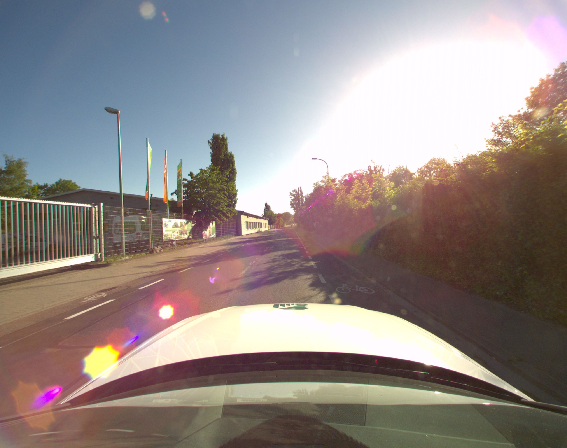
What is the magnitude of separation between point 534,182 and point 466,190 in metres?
1.42

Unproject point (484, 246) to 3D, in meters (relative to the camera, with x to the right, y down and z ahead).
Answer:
(4.26, 0.51, 4.57)

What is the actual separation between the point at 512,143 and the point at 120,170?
589 inches

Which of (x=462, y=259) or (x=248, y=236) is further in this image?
(x=248, y=236)

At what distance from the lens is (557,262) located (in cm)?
337

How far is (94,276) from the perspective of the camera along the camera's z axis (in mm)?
7281

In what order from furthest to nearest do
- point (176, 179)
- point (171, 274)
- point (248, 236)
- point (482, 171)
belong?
point (248, 236)
point (176, 179)
point (171, 274)
point (482, 171)

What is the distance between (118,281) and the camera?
700 cm

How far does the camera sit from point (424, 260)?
6.58 metres

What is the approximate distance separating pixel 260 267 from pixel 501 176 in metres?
6.69

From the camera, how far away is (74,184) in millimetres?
53298

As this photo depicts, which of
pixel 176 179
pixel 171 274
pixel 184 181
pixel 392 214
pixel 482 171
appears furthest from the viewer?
pixel 184 181

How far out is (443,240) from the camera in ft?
18.8

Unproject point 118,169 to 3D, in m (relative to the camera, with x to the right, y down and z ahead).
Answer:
(-8.54, -2.66, 10.69)

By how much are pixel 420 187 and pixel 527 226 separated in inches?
121

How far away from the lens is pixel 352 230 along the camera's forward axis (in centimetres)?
1439

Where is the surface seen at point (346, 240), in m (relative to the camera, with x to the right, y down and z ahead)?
(4.45, 1.31, 15.93)

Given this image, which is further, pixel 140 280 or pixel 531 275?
pixel 140 280

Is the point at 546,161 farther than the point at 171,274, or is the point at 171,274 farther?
the point at 171,274

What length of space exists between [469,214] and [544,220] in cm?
148

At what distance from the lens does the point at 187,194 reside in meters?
20.7

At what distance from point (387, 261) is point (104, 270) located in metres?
10.8

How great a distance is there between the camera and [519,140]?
5.00 meters
